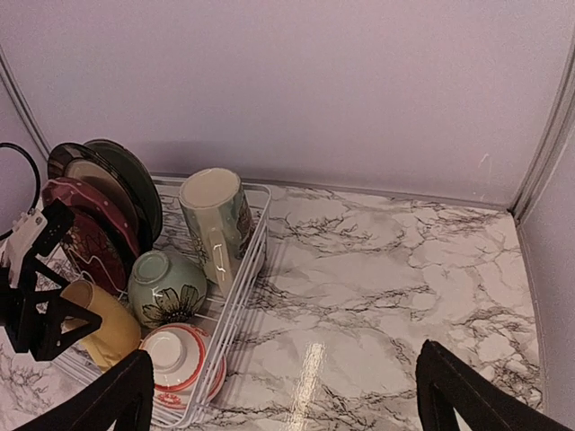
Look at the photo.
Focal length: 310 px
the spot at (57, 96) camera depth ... 58 cm
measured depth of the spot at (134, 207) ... 39 cm
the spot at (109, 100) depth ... 56 cm
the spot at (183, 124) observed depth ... 56 cm
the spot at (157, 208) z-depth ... 42 cm
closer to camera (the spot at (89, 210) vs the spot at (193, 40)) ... The spot at (89, 210)
